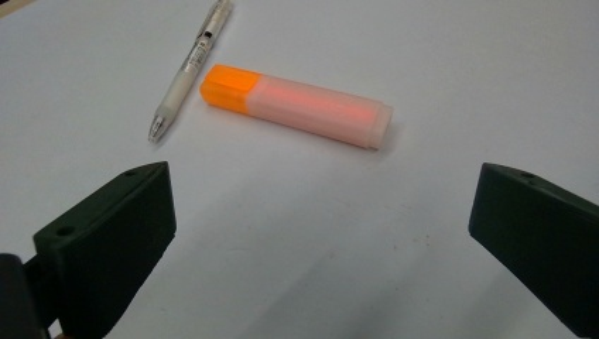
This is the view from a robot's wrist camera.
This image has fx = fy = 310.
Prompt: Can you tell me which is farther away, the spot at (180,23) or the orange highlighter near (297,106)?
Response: spot at (180,23)

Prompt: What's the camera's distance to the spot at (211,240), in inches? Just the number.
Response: 6.0

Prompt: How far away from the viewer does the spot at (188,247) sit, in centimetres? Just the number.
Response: 15.2

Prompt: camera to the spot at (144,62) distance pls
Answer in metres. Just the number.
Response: 0.235

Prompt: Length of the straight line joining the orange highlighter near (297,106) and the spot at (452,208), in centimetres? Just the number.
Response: 9.5

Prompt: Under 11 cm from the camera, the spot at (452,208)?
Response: No

